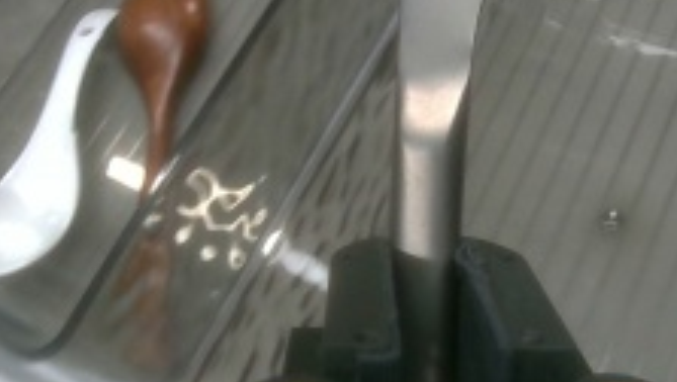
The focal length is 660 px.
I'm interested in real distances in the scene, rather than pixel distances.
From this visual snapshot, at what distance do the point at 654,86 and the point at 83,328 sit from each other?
0.24 m

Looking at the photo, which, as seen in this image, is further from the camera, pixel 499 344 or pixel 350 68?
pixel 350 68

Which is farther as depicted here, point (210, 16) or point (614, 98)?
point (210, 16)

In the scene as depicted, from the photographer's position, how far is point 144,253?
0.850ft

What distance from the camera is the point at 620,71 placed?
25.7 centimetres

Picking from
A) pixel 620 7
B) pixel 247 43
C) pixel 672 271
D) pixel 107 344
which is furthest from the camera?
pixel 247 43

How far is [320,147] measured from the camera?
0.27 meters

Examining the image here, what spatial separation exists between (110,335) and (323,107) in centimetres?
12.1

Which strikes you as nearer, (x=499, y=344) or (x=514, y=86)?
(x=499, y=344)

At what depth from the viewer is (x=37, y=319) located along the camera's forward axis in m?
0.26

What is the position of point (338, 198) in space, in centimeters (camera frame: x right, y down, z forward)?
(0.0, 0.3, 25.5)

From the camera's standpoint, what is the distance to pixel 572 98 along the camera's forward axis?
0.839ft

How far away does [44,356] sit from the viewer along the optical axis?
25.0 centimetres

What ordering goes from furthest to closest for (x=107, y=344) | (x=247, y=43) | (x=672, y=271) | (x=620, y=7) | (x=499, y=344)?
1. (x=247, y=43)
2. (x=620, y=7)
3. (x=107, y=344)
4. (x=672, y=271)
5. (x=499, y=344)

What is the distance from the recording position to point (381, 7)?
288 mm

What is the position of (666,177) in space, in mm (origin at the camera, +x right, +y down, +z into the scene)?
(119, -5, 235)

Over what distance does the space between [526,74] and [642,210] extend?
70mm

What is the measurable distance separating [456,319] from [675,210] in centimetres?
17.7

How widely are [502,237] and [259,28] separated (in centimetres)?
14.1

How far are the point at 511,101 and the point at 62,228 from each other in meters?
0.18

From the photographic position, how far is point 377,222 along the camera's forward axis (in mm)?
247

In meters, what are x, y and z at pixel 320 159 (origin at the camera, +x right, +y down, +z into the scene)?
(-0.007, -0.012, 0.263)

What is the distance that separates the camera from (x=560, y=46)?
26.6cm
